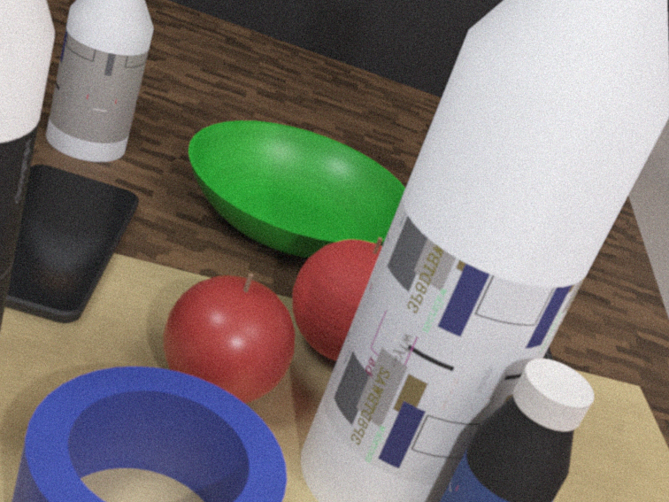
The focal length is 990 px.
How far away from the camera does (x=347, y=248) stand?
56.8 cm

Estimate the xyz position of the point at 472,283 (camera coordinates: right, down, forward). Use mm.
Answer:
(56, 13, 405)

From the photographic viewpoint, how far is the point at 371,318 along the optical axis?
445mm

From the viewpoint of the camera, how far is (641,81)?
1.214 ft

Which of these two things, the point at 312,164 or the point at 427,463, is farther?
the point at 312,164

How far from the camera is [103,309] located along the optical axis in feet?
1.84

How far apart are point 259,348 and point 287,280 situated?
16.2cm

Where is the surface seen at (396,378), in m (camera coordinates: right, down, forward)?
(0.027, 0.056, 0.436)

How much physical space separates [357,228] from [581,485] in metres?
0.26

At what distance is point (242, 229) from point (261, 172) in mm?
110

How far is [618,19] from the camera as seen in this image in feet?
1.19

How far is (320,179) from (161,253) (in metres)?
0.17

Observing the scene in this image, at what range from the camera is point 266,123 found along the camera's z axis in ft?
2.47

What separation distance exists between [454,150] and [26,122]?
0.17 m

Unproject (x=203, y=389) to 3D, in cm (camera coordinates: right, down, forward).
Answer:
(-6.0, 6.3, 45.2)

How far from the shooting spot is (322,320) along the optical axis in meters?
0.55

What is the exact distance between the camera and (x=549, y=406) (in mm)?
395

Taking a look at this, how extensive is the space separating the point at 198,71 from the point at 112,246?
0.35 meters

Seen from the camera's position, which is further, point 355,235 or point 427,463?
point 355,235

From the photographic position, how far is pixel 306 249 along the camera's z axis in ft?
2.09
